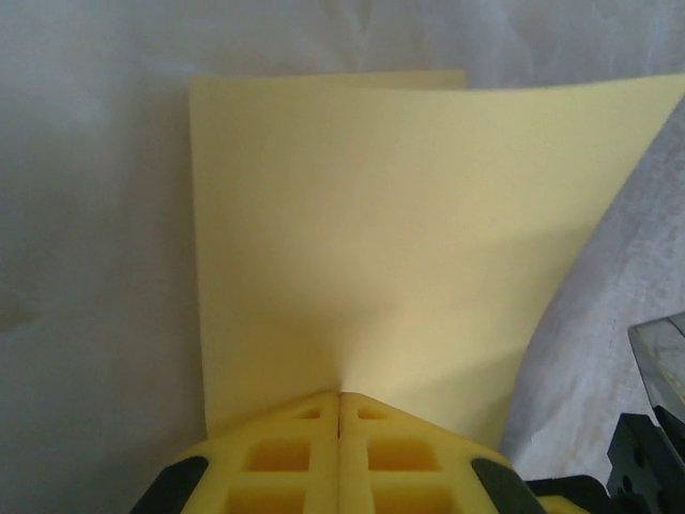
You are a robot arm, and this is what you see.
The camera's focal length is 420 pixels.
Input: Can you tell me which is farther away, the spot at (483,471) or the spot at (554,283)?
Output: the spot at (554,283)
Input: Does the spot at (73,487) appear closer to the camera than the spot at (538,408) in this picture? Yes or no?
Output: yes
Input: What's the distance to the spot at (665,160) from the camera position (centimeters)?
Output: 30.5 cm
Input: does the camera sit more than 20 cm from the spot at (422,167)
Yes or no?
Output: no
Input: In three-dimensional space, how far apart are the spot at (483,471) and the spot at (422,167) (centimeters)?
Output: 7.2 cm
Input: In this photo, does the spot at (96,157) lie less than 4.7 cm from the point the shot was taken from? Yes or no?
Output: no
Input: Now find how far the spot at (554,283) is from the spot at (538,408). Answer in centimeters.
Output: 6.5 cm
